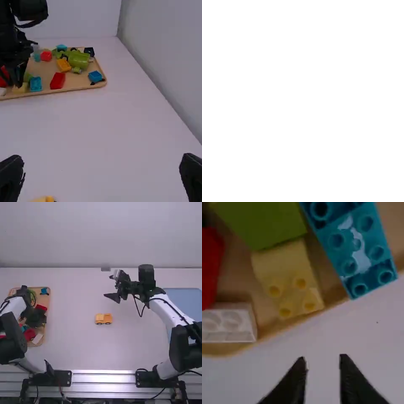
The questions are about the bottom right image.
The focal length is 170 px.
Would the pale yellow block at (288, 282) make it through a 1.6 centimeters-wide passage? no
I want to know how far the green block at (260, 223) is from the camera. 8 centimeters
